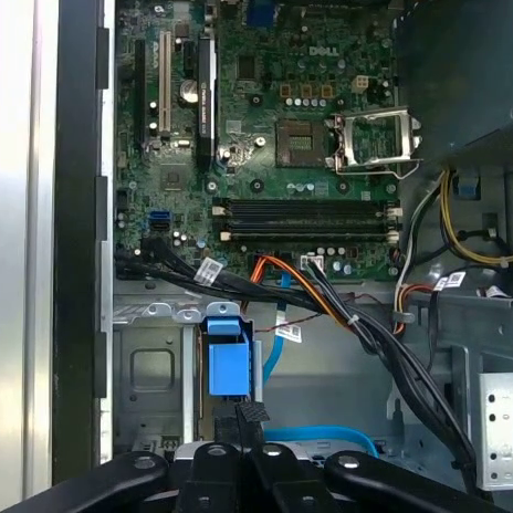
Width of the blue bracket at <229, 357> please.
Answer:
2.1 cm.
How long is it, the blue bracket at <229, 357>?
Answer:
4.0 cm.
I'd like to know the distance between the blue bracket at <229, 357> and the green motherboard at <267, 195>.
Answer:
18.6 cm.
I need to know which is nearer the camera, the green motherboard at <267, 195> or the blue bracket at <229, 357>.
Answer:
The blue bracket.
